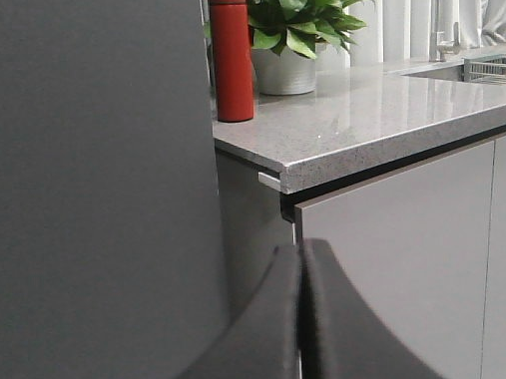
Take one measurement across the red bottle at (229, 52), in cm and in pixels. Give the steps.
Real size ≈ 6.9 cm
Endpoints: (213, 54), (251, 51)
Apparent size = √((251 - 213)² + (54 - 51)²) = 38 px
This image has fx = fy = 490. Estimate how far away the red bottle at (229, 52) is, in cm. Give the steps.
Depth = focal length × real size / apparent size = 490 × 6.9 / 38 = 89.0 cm
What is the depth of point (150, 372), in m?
0.61
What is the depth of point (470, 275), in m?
1.03
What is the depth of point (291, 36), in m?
1.04
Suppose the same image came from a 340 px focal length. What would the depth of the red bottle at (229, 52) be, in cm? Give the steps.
Depth = focal length × real size / apparent size = 340 × 6.9 / 38 = 61.7 cm
